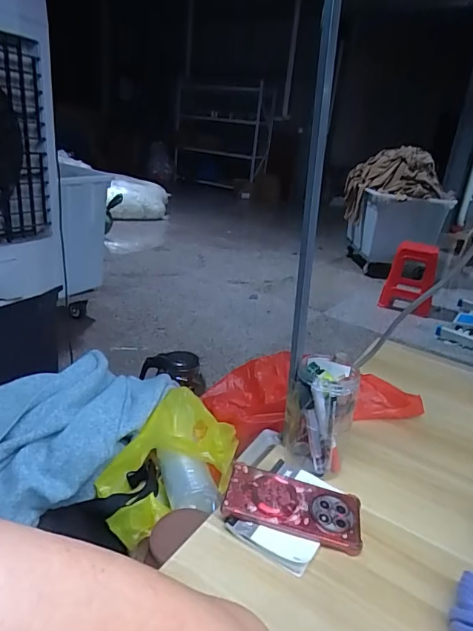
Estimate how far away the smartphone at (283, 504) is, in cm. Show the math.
Opposite edges: (226, 489), (361, 529)
Actual size parallel to the image plane ≈ 17.3 cm
Size in pixels = √((361 − 226)² + (529 − 489)²) = 141 px
Focal length ≈ 440 px
Depth = focal length × actual size ÷ size in pixels = 440 × 17.3 ÷ 141 = 54.0 cm
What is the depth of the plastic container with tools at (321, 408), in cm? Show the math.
Opposite edges: (342, 362), (311, 471)
Actual size parallel to the image plane ≈ 16.0 cm
Size in pixels = √((342 − 311)² + (471 − 362)²) = 113 px
Depth = focal length × actual size ÷ size in pixels = 440 × 16.0 ÷ 113 = 62.3 cm
